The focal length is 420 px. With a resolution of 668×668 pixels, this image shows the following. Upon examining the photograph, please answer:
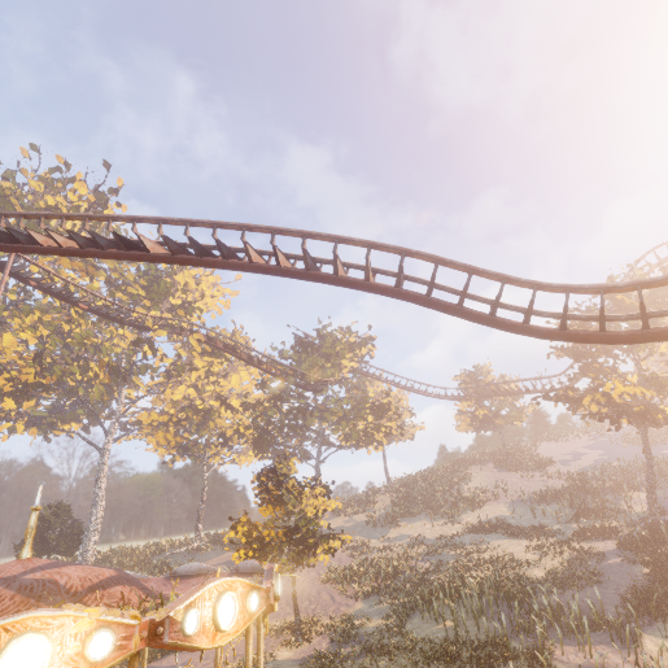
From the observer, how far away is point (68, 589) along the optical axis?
5863 millimetres

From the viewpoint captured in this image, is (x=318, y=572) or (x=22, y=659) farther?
(x=318, y=572)

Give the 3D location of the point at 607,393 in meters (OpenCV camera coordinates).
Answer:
(17.24, 3.69, 26.09)

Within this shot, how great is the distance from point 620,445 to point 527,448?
34.3ft

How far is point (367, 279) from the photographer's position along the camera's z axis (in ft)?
38.9

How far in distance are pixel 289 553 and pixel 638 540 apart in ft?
62.2

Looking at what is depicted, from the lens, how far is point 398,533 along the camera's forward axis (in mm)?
36224

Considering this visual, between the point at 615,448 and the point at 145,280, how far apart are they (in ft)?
182

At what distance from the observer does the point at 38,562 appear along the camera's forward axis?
262 inches

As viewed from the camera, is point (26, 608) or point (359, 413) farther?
point (359, 413)

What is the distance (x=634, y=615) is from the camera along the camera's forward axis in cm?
1496

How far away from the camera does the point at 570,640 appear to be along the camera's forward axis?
14.9 m

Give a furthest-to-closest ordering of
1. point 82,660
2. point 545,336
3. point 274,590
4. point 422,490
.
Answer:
point 422,490 → point 545,336 → point 274,590 → point 82,660

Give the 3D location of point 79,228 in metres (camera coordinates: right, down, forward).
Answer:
(-29.26, -12.23, 47.70)

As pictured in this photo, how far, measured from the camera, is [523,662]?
14.3 meters

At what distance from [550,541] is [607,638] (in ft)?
43.7

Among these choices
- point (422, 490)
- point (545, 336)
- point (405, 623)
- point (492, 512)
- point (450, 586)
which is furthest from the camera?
point (422, 490)

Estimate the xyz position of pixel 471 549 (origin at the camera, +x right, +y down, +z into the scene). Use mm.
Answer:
(9179, 14267, 28350)

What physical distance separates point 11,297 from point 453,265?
39499 mm

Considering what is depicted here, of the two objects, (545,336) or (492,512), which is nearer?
(545,336)

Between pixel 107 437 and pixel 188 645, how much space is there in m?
42.0

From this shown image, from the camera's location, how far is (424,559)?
28217mm

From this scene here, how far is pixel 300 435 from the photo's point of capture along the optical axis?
4309 cm
